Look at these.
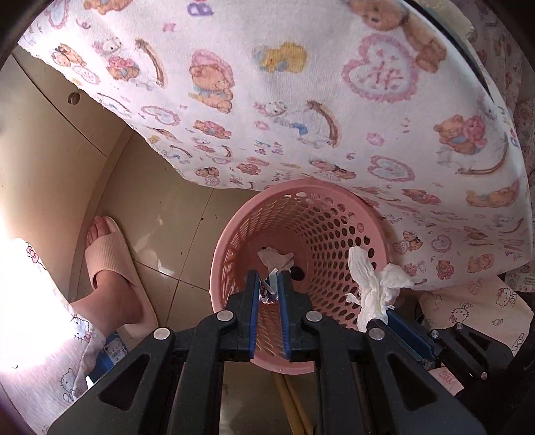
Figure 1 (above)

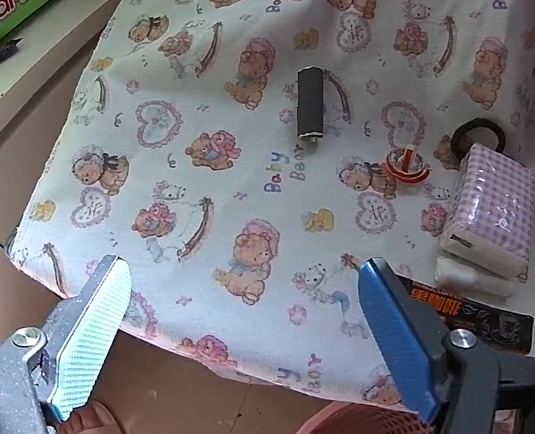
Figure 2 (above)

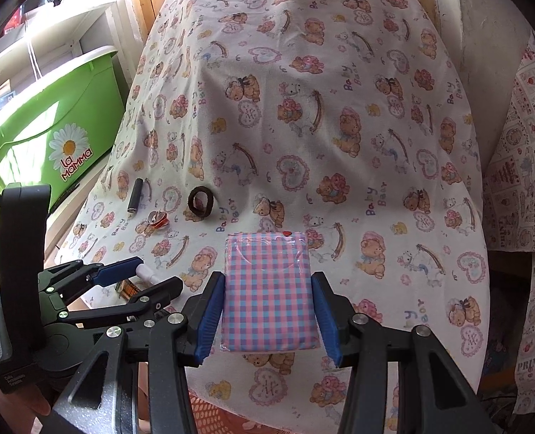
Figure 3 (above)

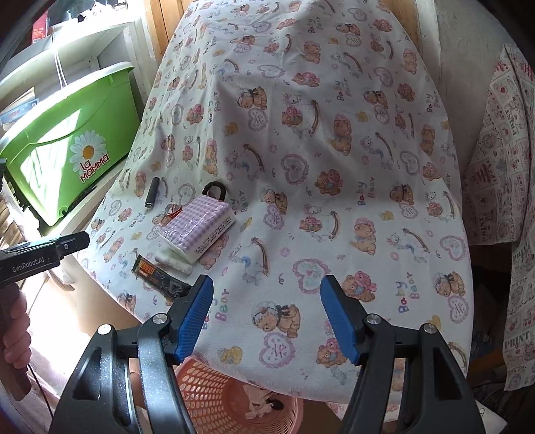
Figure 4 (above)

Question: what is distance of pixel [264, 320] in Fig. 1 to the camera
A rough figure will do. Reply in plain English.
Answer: Estimated at 34 cm.

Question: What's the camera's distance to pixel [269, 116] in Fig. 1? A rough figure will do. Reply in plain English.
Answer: Depth: 10 cm.

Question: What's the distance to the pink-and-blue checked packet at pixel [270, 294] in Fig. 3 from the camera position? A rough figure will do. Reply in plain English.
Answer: Its depth is about 11 cm.

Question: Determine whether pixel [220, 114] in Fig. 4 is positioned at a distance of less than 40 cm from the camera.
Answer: Yes

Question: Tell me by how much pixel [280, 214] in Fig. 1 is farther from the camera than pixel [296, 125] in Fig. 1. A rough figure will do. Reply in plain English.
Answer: I'd say 24 cm.

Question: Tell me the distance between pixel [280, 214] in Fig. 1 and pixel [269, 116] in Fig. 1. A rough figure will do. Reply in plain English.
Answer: The distance is about 25 cm.

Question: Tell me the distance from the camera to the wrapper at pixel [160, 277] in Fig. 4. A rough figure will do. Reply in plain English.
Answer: It's about 19 cm away.

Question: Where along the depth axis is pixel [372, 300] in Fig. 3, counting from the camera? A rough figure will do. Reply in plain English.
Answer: Roughly 15 cm from the viewpoint.

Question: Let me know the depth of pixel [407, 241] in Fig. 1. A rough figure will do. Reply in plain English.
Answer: About 26 cm from the camera.

